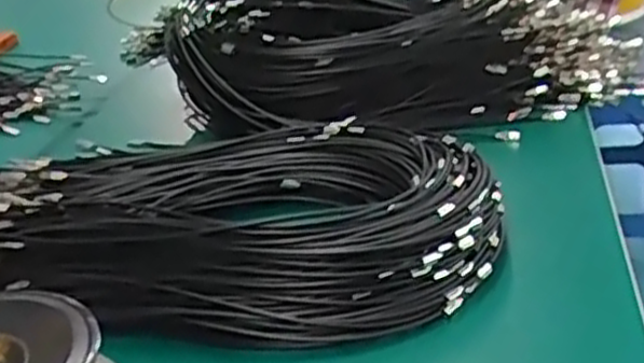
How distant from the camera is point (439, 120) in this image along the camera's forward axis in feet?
2.901

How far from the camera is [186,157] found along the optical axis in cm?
78.9

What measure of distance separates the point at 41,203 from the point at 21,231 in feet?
0.196

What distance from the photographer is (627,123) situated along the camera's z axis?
1705mm

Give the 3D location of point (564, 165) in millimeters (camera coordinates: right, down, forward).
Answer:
(257, -17, 840)

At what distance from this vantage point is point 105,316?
0.607 metres

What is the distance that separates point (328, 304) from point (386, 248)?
0.188 ft

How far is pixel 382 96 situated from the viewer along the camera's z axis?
2.855 feet

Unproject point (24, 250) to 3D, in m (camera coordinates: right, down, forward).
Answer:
(-0.238, 0.055, 0.653)

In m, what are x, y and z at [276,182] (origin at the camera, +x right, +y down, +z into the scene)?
(-0.042, 0.001, 0.748)

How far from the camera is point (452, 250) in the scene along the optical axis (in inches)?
23.14

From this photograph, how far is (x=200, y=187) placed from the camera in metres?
0.739

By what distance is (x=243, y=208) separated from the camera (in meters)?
0.745

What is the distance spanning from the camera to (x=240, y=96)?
0.863m

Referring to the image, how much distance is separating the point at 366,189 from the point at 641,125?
1.180m

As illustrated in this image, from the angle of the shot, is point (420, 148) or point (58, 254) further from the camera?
point (420, 148)

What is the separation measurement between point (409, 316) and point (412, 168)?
0.533 feet

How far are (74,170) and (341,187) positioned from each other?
261mm

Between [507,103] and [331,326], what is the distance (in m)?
0.433

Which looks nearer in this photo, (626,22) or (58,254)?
(58,254)

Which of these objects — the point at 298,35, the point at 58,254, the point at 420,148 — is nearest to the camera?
the point at 58,254

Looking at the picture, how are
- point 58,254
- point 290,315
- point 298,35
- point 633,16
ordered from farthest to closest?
point 633,16, point 298,35, point 58,254, point 290,315

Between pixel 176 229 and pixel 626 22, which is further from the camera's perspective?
pixel 626 22
